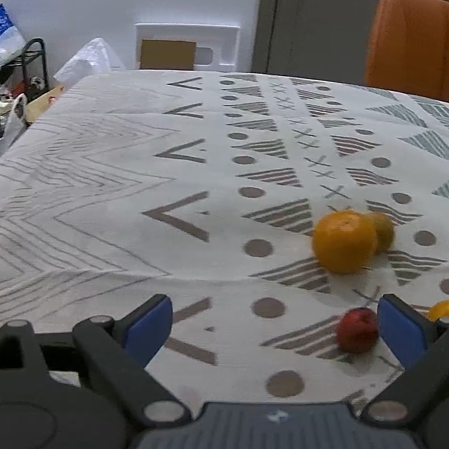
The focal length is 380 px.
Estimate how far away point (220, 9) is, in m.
1.479
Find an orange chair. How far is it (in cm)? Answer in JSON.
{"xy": [445, 47], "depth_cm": 75.8}
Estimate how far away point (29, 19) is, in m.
1.340
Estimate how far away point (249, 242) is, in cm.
24.1
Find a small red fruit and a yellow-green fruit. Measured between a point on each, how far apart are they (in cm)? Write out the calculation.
Small red fruit: pixel (358, 330), depth ≈ 18.6 cm
Yellow-green fruit: pixel (382, 229), depth ≈ 24.4 cm
Difference in the image plane ≈ 5.6 cm
Depth difference = 24.4 - 18.6 = 5.8 cm
Total distance = √(difference in the image plane² + depth difference²) = √(5.6² + 5.8²) = 8.1 cm
